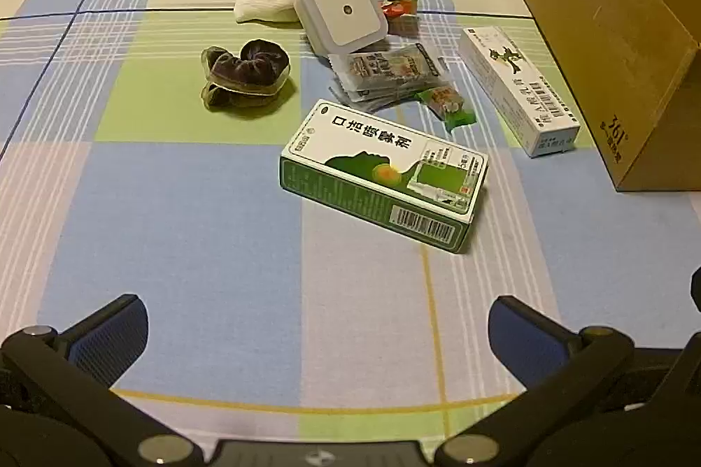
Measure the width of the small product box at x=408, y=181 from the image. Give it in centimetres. 6.3 cm.
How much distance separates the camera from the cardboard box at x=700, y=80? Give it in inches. 9.9 in.
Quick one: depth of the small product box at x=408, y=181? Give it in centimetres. 29.4 cm.
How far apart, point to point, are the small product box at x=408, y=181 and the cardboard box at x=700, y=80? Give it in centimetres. 19.4 cm.
